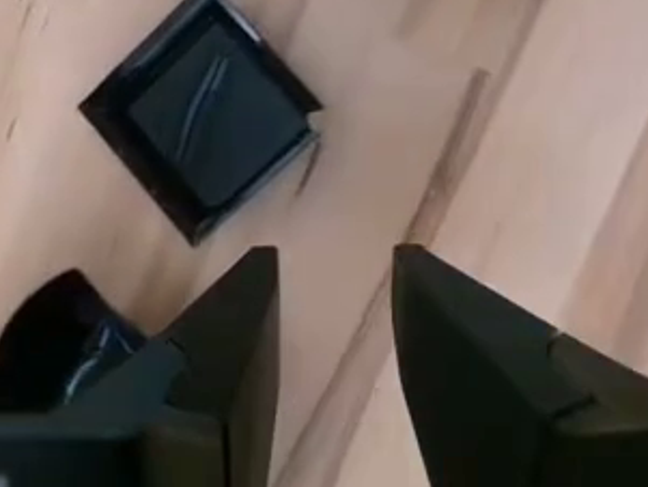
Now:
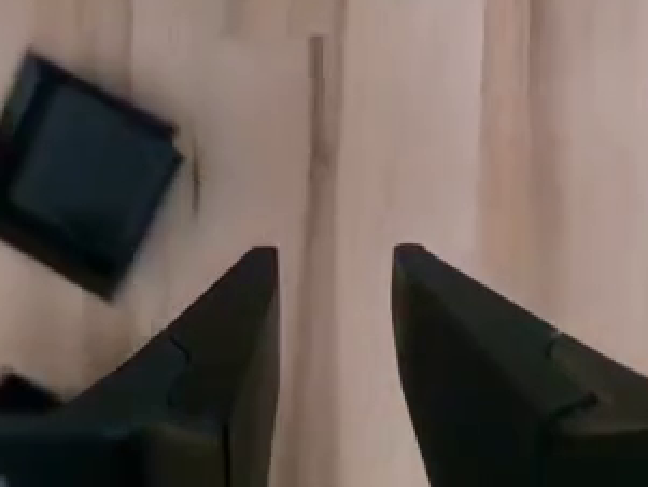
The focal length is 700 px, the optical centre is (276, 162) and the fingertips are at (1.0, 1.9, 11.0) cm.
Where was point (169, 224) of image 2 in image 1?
[271, 193]
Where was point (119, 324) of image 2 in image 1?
[189, 267]
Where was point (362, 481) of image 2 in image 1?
out of view
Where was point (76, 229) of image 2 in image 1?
[181, 163]
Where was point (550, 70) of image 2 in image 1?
out of view
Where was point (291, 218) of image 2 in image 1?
[391, 231]
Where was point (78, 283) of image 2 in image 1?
[167, 213]
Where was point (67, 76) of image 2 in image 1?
[228, 17]
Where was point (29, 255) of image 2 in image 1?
[129, 170]
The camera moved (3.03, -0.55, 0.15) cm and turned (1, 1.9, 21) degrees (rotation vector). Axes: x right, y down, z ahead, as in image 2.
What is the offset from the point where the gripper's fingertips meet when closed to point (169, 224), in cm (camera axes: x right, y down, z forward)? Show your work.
In image 1: (271, 193)
Lens distortion: small
Without the rotation = (271, 193) rotated by (-1, -1.9, -21) degrees = (262, 209)
Parallax in x = 262 - 169 = 93 px
Pixels from centre = 262 - 276 = -14 px
Depth = (focal length * move right - pixels from centre * move ahead) / parallax = (700 * 3.03 - (-14) * 0.15) / 93 = (2121 - (-2.1)) / 93 = 2123.1 / 93 = 22.8 cm
Right of the camera = (x - centre x) * depth / focal length = (169 - 276) * 22.8 / 700 = -3.5 cm
Down from the camera = (y - centre y) * depth / focal length = (224 - 162) * 22.8 / 700 = 2.0 cm
Offset = (right, down, depth) - fingertips = (-3.5, 2.0, 22.8) - (1.0, 1.9, 11.0) = (-4.5, 0.1, 11.8) cm
Would the fingertips close on that exact spot? no
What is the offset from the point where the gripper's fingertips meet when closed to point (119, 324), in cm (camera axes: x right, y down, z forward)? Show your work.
In image 1: (189, 267)
Lens distortion: small
Without the rotation = (189, 267) rotated by (-1, -1.9, -21) degrees = (212, 308)
Parallax in x = 212 - 119 = 93 px
Pixels from centre = 212 - 276 = -64 px
Depth = (focal length * move right - pixels from centre * move ahead) / parallax = (700 * 3.03 - (-64) * 0.15) / 93 = (2121 - (-9.6)) / 93 = 2130.6 / 93 = 22.9 cm
Right of the camera = (x - centre x) * depth / focal length = (119 - 276) * 22.9 / 700 = -5.1 cm
Down from the camera = (y - centre y) * depth / focal length = (324 - 162) * 22.9 / 700 = 5.3 cm
Offset = (right, down, depth) - fingertips = (-5.1, 5.3, 22.9) - (1.0, 1.9, 11.0) = (-6.1, 3.4, 11.9) cm
Would the fingertips close on that exact spot? no
